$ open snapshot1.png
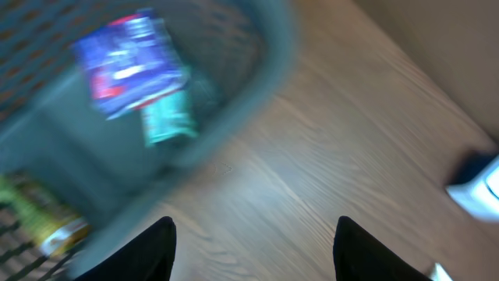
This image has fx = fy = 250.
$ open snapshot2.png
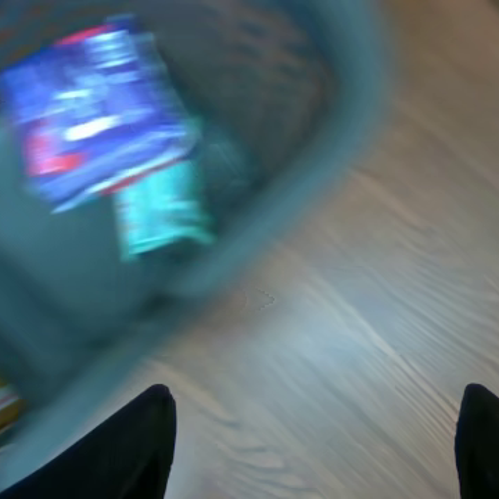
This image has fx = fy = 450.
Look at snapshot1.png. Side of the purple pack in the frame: left.
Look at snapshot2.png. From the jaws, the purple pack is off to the left as seen in the photo.
